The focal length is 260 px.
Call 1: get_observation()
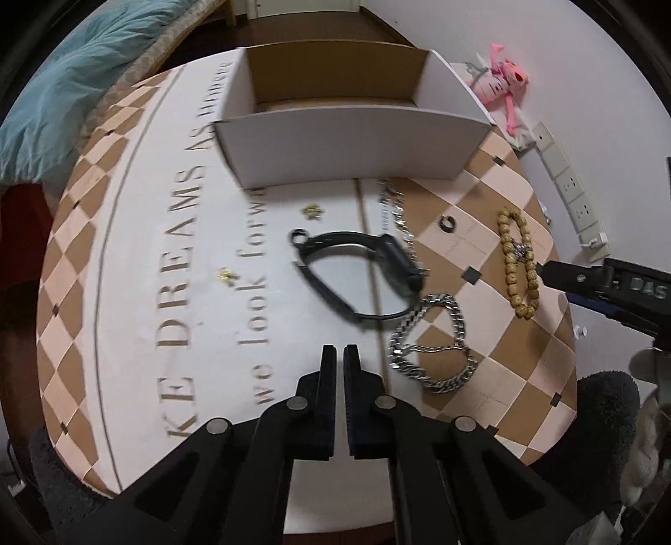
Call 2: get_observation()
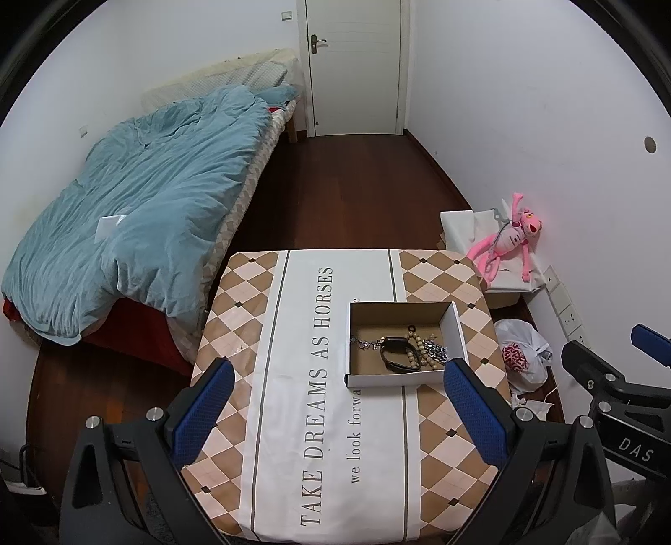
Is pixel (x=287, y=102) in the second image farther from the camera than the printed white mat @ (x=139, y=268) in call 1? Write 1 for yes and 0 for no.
1
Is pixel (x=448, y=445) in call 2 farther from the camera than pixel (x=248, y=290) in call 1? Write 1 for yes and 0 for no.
1
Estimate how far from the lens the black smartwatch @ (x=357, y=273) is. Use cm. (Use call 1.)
16.7
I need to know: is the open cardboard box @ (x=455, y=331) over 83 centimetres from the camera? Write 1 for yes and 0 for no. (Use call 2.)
0
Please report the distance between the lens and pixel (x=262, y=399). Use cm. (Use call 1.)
14.2
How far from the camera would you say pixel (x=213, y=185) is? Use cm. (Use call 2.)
60.3
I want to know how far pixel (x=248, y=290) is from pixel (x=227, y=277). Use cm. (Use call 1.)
1.7
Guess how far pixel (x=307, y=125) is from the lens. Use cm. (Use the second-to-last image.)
12.9
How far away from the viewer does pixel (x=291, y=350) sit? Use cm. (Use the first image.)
15.1
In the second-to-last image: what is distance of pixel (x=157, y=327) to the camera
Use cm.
14.6
